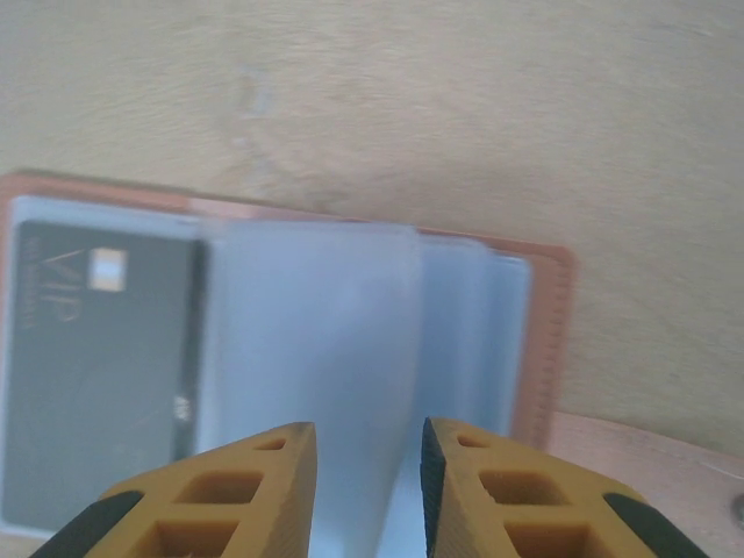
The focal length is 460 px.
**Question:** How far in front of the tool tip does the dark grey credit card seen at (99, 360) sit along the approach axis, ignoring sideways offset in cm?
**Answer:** I'd say 3.1 centimetres.

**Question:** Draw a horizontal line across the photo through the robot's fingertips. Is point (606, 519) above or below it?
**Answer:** Point (606, 519) appears below the robot's fingertips in the photo.

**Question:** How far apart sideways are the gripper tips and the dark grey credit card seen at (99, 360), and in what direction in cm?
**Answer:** 7.5 centimetres to the left, more or less.

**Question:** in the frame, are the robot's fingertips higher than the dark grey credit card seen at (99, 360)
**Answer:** No.

